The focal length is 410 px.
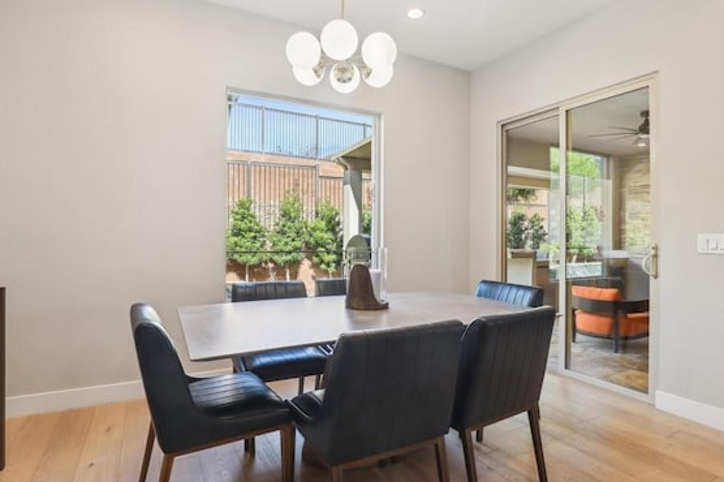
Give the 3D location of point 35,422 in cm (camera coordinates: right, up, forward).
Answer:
(-203, -113, 251)

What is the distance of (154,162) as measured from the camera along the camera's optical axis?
2.94 metres

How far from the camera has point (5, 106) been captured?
2529 mm

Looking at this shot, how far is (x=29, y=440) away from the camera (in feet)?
7.47

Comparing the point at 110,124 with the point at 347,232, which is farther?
the point at 347,232

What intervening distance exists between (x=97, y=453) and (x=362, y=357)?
178 cm

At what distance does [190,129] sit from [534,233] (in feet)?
10.3

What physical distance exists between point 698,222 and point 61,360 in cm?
425

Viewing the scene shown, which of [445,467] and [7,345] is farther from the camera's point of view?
[7,345]

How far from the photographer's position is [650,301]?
293 centimetres

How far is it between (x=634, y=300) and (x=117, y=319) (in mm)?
3772

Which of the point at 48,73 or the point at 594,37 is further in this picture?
the point at 594,37

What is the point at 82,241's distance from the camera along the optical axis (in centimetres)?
274

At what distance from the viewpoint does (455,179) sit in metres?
4.34

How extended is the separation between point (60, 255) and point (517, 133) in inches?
157

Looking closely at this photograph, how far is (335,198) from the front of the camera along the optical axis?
388 centimetres

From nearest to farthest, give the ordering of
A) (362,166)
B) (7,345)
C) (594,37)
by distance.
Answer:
(7,345) < (594,37) < (362,166)

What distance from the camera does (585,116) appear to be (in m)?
3.44

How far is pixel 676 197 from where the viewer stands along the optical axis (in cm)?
275

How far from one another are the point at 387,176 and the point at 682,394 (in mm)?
2739

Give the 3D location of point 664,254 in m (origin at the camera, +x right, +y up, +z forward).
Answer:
(2.06, -0.09, 2.83)

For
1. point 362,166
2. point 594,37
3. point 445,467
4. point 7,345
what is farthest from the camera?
point 362,166

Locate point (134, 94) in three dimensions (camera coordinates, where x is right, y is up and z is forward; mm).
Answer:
(-1622, 1046, 2871)
